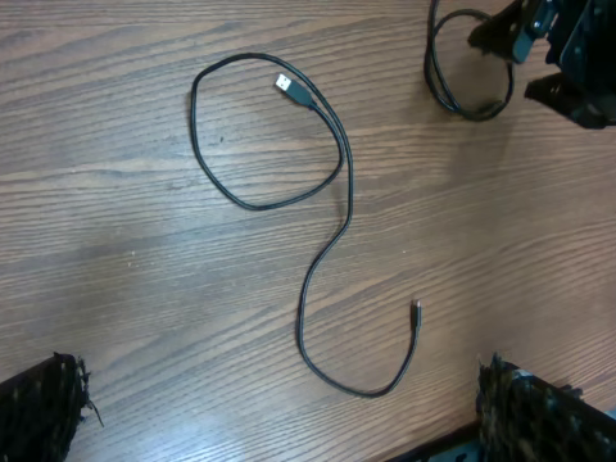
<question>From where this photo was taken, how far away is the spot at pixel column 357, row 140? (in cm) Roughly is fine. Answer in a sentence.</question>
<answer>It's 45 cm away.</answer>
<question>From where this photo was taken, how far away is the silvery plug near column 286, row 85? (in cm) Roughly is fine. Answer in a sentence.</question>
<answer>It's 41 cm away.</answer>
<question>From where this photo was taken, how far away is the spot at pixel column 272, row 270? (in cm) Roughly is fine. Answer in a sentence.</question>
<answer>It's 42 cm away.</answer>
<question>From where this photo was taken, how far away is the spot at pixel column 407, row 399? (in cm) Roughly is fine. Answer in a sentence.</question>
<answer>It's 48 cm away.</answer>
